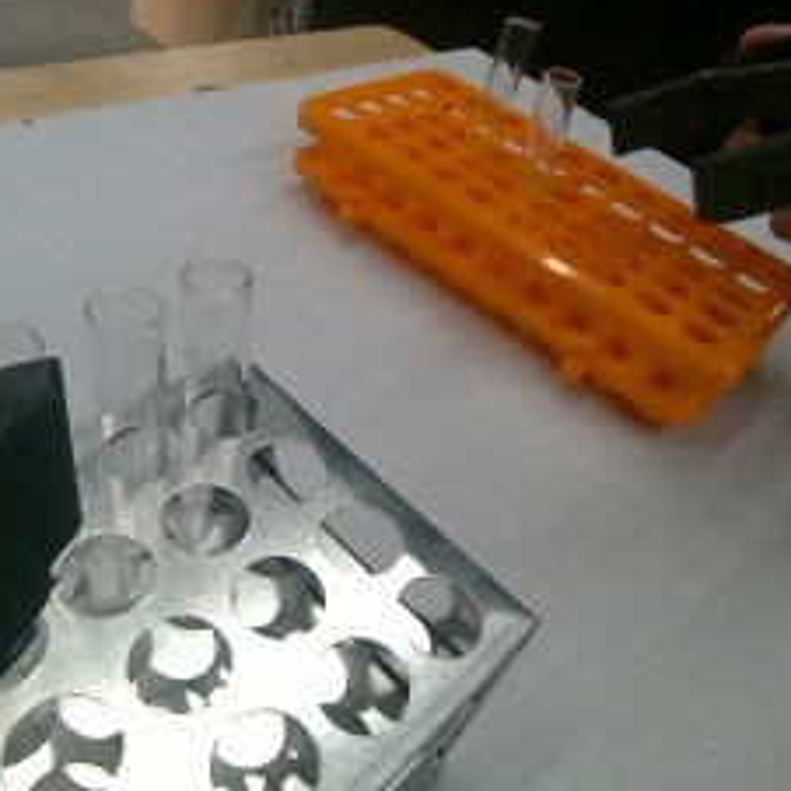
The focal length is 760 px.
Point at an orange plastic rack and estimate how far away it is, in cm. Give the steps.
Location: (659, 302)
Opposite edges: (301, 105), (751, 362)
Span in pixels = √((751 − 301)² + (362 − 105)²) = 518 px
Real span ≈ 24.1 cm
Depth = focal length × real span / span in pixels = 760 × 24.1 / 518 = 35.4 cm
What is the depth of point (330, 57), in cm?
61.9
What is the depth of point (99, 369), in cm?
14.7
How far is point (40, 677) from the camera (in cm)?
13.0
